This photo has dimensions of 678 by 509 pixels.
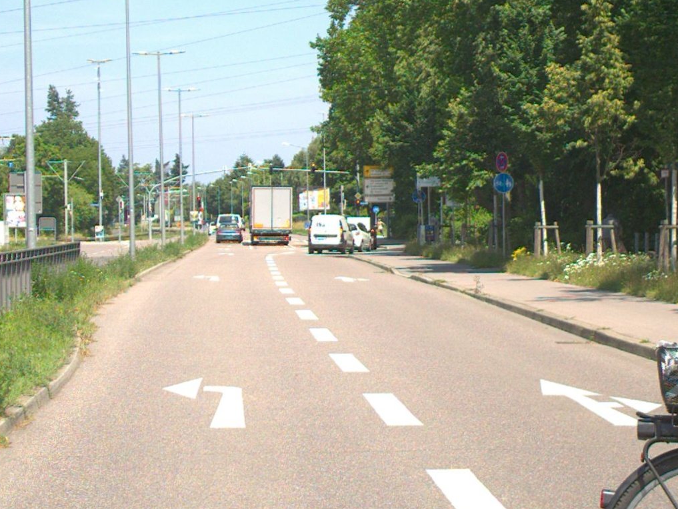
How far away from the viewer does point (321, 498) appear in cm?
1233

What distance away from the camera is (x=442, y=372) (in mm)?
22416

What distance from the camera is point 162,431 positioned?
16.1 metres

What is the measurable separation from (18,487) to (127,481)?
2.36ft

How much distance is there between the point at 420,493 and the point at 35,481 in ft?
7.31

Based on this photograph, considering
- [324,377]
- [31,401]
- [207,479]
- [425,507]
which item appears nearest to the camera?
[425,507]

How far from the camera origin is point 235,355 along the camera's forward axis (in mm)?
24975

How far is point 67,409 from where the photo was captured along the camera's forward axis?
18.1 meters

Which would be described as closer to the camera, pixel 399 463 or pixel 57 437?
pixel 399 463

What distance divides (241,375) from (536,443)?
6.80 metres

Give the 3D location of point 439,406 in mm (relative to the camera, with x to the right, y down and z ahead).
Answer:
(802, 1209, 18369)

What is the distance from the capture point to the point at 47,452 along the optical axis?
578 inches

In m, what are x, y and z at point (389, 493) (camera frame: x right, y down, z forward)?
(0.28, 1.30, 12.50)

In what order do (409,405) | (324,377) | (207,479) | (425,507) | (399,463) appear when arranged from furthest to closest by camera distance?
1. (324,377)
2. (409,405)
3. (399,463)
4. (207,479)
5. (425,507)

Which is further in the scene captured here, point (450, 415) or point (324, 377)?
point (324, 377)

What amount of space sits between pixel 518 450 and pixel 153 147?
5678 cm

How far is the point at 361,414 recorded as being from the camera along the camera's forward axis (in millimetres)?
17548

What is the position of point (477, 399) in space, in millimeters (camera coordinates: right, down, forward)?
(1146, 1198, 18983)

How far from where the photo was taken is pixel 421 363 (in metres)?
23.8

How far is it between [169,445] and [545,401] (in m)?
4.70

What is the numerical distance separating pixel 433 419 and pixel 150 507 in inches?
219

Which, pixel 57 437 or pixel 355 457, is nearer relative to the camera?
pixel 355 457

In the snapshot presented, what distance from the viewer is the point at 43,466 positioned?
13778 mm
